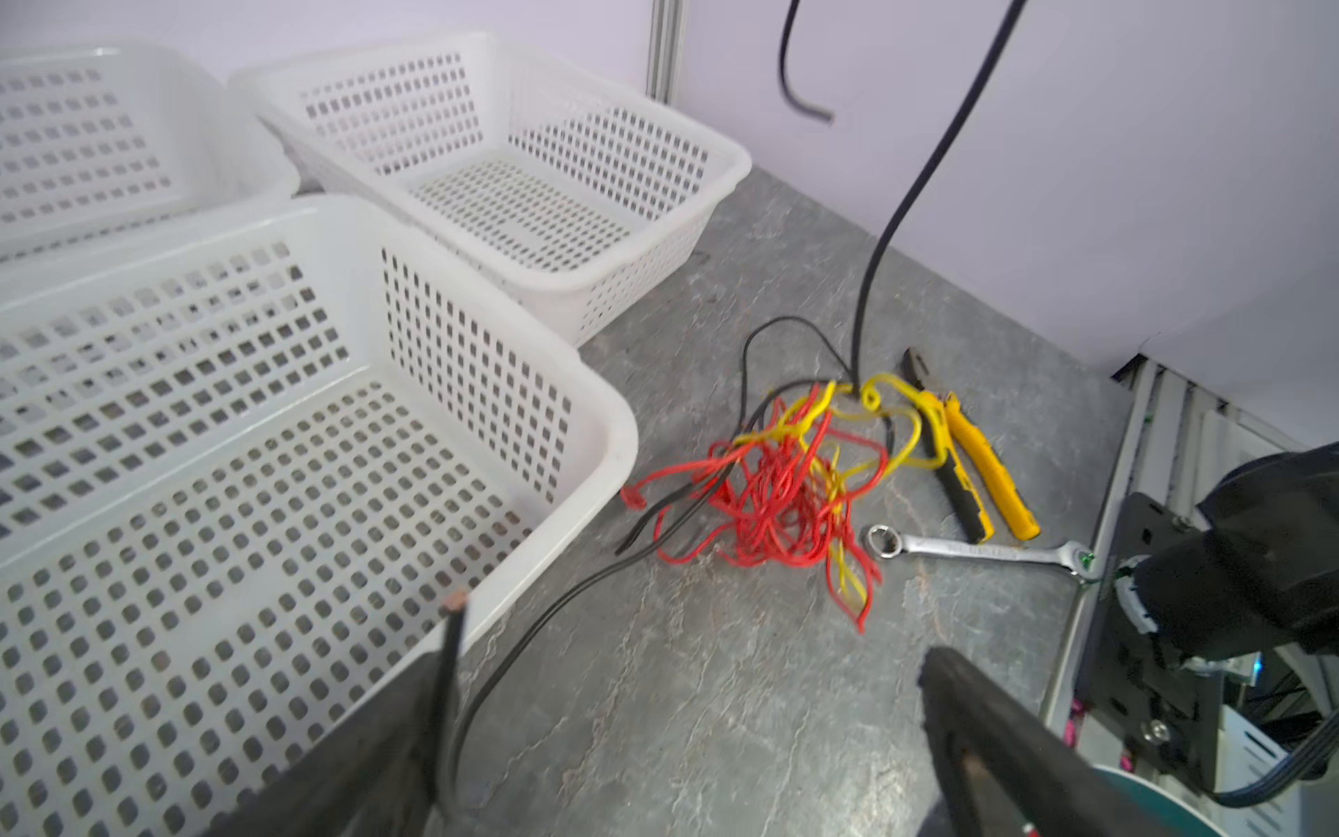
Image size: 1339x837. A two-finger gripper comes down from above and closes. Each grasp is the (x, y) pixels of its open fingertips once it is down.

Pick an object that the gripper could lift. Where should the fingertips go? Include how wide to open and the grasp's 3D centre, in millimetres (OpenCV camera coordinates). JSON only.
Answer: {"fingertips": [[749, 424], [861, 538]], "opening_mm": 90, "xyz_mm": [74, 37, 283]}

